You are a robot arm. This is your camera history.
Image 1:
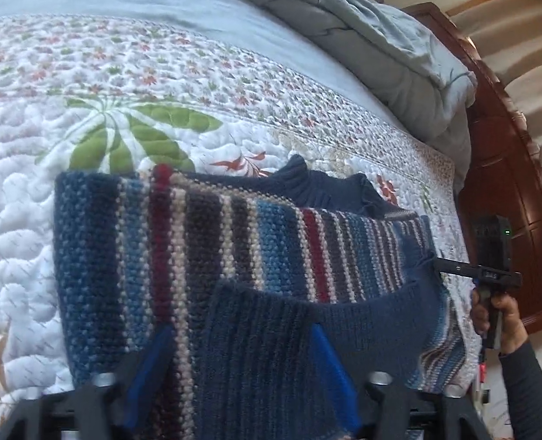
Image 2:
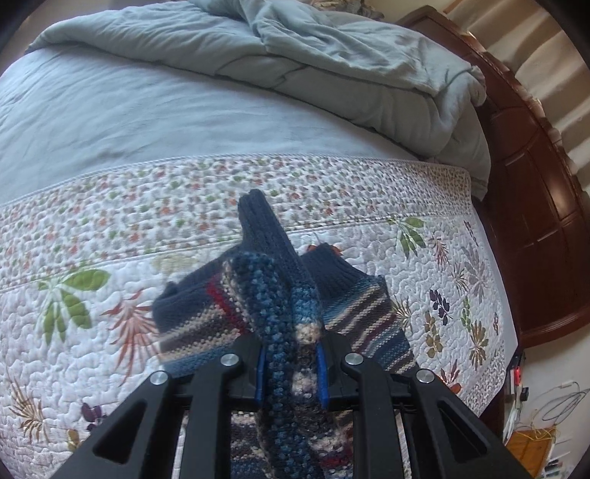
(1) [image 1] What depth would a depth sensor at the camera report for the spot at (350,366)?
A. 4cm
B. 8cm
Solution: B. 8cm
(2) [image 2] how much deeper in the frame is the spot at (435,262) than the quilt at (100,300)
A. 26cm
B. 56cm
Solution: A. 26cm
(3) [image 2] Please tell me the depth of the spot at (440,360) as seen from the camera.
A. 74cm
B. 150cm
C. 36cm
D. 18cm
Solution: C. 36cm
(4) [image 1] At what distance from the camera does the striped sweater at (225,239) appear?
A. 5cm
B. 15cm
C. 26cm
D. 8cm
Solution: B. 15cm
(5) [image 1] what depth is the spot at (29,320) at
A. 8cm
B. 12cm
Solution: A. 8cm
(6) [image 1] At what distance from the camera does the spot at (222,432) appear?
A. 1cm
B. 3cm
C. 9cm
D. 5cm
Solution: C. 9cm
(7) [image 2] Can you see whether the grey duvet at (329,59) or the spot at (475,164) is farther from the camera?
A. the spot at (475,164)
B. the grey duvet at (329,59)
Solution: A. the spot at (475,164)
